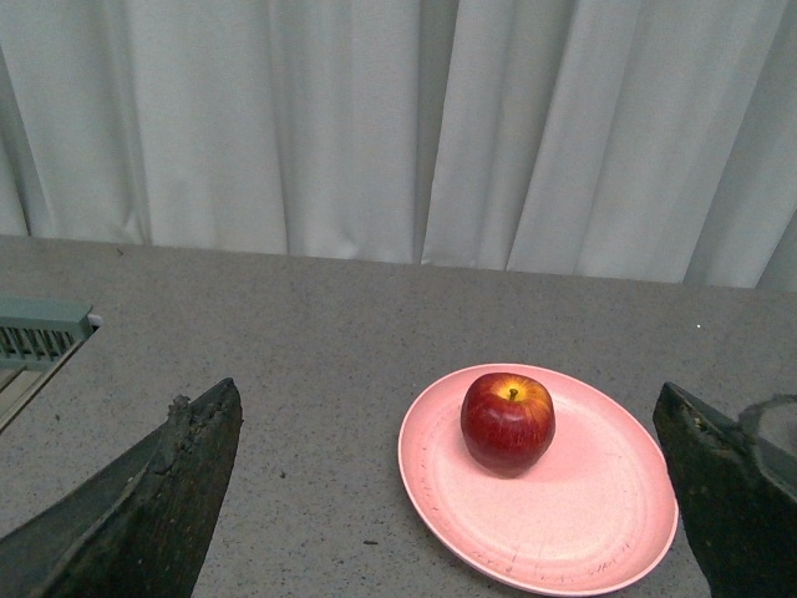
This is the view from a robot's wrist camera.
Question: When packing items in order from the camera's right side to its left side, would the gripper be packed before the apple? Format: JSON
Answer: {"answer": "no"}

Question: For someone being photographed and looking back at this camera, is the plate seen at (x=584, y=510) on their left or right? Format: JSON
Answer: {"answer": "left"}

